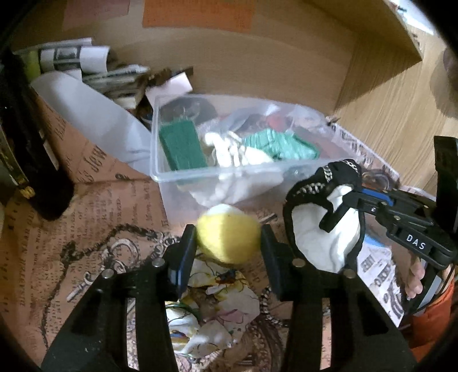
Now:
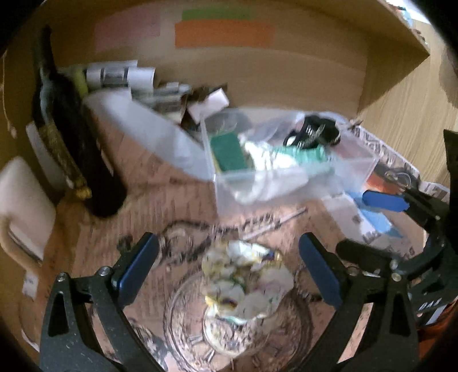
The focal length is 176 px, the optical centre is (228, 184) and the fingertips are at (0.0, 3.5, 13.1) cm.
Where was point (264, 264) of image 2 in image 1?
[223, 287]
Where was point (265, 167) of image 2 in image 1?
[232, 162]
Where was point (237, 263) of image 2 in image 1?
[189, 283]
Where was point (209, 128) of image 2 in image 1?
[165, 116]
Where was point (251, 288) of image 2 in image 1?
[207, 318]
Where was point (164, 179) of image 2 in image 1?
[109, 175]
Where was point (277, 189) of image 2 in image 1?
[246, 190]
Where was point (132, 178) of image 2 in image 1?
[78, 173]
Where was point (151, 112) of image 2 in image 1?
[102, 97]
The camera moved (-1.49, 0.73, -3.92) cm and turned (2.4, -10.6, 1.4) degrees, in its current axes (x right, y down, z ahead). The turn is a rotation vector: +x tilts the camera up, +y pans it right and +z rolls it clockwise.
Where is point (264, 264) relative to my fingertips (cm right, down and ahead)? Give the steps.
In image 1: (223, 287)
Lens distortion: too large to triangulate
Depth by eye ≈ 15.3 cm
Right of the camera ≈ 3.4 cm
Down from the camera ≈ 7.6 cm
Offset = (right, down, depth) − fingertips = (3.4, 7.6, 15.3) − (0.0, 3.5, 13.1) = (3.4, 4.1, 2.2) cm
Would the fingertips close on that exact spot? no
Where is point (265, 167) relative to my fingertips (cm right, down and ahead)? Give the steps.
In image 1: (232, 162)
Lens distortion: small
With the camera's turn undone = (232, 162) rotated by (-2.4, 10.6, -1.4) degrees = (265, 169)
Shift in y = 169 − 167 = 2 px, too small to triangulate
Depth by eye ≈ 19.0 cm
Right of the camera = (x − centre x) × depth ÷ focal length = (265 − 228) × 19.0 ÷ 176 = 4.0 cm
Down from the camera = (y − centre y) × depth ÷ focal length = (167 − 184) × 19.0 ÷ 176 = -1.8 cm
Offset = (right, down, depth) − fingertips = (4.0, -1.8, 19.0) − (0.0, 3.5, 13.1) = (4.0, -5.3, 5.9) cm
Would the fingertips close on that exact spot? no
